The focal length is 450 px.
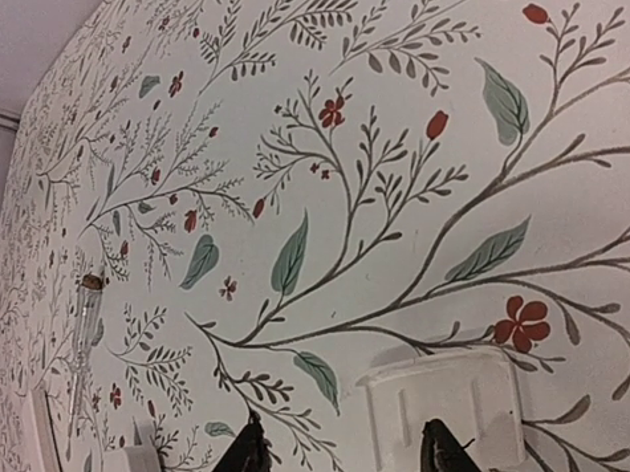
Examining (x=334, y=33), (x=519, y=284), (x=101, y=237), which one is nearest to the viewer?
(x=519, y=284)

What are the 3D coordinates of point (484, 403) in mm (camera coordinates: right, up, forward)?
(47, -47, 115)

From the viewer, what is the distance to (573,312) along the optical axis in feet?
0.339

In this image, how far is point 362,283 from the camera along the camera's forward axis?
0.491 feet

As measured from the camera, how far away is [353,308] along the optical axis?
0.150 m

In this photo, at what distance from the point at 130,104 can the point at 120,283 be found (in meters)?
0.136

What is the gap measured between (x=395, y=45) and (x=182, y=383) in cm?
18.0

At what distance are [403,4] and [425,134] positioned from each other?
5.8 cm

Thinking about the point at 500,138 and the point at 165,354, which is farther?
the point at 165,354

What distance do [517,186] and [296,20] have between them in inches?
5.35

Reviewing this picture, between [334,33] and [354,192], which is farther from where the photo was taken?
[334,33]

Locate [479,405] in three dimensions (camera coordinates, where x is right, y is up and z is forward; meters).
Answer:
(0.046, -0.048, 0.116)

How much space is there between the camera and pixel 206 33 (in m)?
0.256

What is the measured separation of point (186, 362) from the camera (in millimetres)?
209

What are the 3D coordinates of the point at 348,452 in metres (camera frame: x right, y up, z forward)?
(0.011, -0.073, 0.141)

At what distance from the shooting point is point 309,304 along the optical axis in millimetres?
163

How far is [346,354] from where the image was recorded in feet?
0.489

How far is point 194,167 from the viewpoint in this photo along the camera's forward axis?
0.232 metres

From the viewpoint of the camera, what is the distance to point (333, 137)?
16.9cm

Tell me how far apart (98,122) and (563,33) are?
0.361 meters

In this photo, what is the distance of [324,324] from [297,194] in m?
0.052

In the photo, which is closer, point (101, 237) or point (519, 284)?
point (519, 284)

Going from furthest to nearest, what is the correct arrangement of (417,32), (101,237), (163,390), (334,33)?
1. (101,237)
2. (163,390)
3. (334,33)
4. (417,32)
